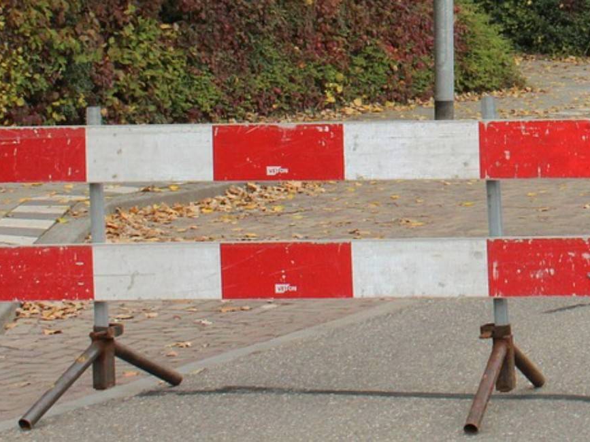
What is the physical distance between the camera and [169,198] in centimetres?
2084

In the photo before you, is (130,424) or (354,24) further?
(354,24)

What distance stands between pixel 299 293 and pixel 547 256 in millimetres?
1040

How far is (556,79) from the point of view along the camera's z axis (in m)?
38.5

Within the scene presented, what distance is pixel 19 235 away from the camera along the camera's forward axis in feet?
58.4

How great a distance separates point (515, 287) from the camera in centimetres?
1008

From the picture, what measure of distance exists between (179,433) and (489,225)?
5.20 feet

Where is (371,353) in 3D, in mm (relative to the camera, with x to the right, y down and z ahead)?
(361, 622, 11780)

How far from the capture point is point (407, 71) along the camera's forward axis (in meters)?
33.4

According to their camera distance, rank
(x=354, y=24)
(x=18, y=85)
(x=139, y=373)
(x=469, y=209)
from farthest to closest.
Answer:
(x=354, y=24) > (x=18, y=85) > (x=469, y=209) > (x=139, y=373)

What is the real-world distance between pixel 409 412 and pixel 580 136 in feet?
4.24

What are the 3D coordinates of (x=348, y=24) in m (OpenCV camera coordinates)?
(0.69, -2.56, 32.60)

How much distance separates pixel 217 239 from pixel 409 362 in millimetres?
6611

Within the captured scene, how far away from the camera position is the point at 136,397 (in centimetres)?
1068

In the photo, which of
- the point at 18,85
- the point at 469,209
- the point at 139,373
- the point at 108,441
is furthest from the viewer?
the point at 18,85

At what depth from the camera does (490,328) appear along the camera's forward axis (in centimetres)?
1033

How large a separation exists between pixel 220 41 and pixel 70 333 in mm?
16071

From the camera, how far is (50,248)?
1047cm

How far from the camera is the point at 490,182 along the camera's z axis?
10233mm

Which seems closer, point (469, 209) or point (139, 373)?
point (139, 373)

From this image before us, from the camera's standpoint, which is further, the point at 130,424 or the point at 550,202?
the point at 550,202

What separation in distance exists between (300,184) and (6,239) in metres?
5.47

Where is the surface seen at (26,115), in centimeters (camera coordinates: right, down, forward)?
(-273, -107, 2544)
